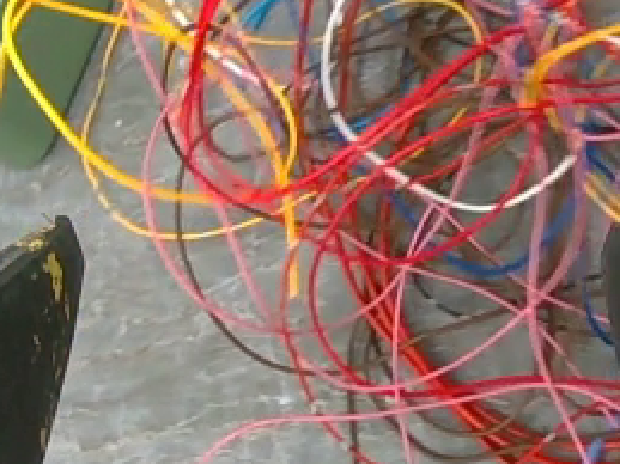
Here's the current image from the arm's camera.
### Is pixel x=374, y=398 located more distant from the camera compared to pixel x=41, y=273?
Yes.

### Given 30 centimeters, is pixel x=10, y=168 nearer the camera than that?
No.

### How far would I have to move to get from pixel x=211, y=431 to pixel x=41, y=273 in a straight line? Round it.
23 centimeters.

